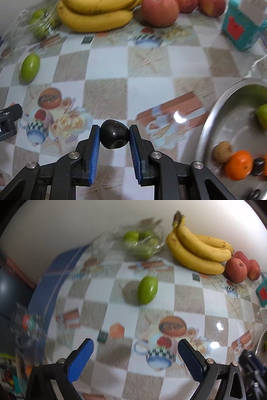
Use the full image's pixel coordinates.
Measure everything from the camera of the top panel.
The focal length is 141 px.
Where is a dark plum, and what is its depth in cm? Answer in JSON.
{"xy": [114, 134], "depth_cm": 11.2}
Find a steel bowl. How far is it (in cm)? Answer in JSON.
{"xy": [214, 110], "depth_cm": 13.0}
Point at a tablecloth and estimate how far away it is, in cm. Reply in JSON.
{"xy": [106, 64], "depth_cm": 22.2}
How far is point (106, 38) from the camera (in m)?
0.248
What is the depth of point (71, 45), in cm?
26.3
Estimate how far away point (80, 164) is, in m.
0.071
